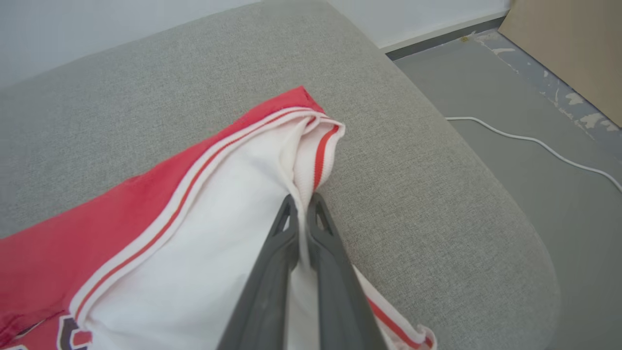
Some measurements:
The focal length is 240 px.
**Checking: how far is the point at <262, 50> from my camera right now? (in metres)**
0.275 metres.

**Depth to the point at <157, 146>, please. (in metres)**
0.205 metres.

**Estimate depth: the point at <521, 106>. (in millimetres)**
609 millimetres.

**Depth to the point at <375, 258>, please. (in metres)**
0.163 metres.

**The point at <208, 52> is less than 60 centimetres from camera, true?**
Yes.

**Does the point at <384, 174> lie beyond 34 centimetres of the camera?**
No.

